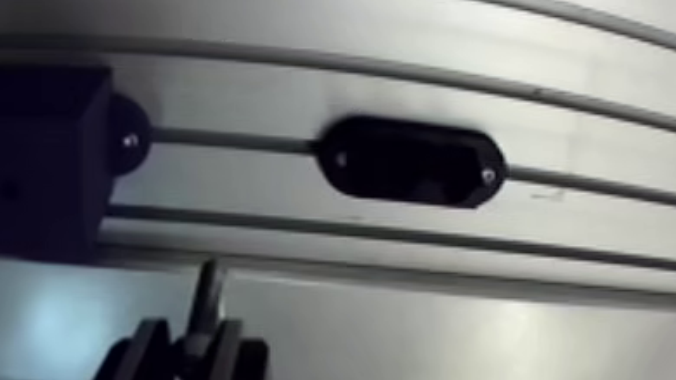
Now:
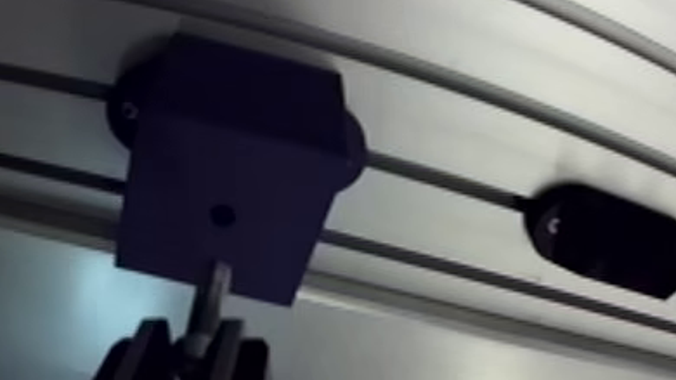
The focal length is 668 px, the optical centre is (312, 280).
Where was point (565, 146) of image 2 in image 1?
[331, 83]
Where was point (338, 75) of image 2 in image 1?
[109, 68]
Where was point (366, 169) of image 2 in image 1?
[154, 144]
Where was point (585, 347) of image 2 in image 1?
[437, 283]
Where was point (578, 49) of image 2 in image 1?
out of view
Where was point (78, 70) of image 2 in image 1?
out of view
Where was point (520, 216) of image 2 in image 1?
[314, 159]
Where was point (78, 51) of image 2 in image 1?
out of view
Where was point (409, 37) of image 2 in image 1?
[157, 22]
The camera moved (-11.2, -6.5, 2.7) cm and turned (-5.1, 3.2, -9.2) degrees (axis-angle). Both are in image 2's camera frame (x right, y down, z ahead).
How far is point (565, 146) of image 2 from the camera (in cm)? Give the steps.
Same point in image 1: (331, 83)
Lens distortion: too large to triangulate
Depth ~ 29.9 cm
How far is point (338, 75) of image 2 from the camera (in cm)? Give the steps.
Same point in image 1: (109, 68)
Lens distortion: too large to triangulate
Depth ~ 27.5 cm
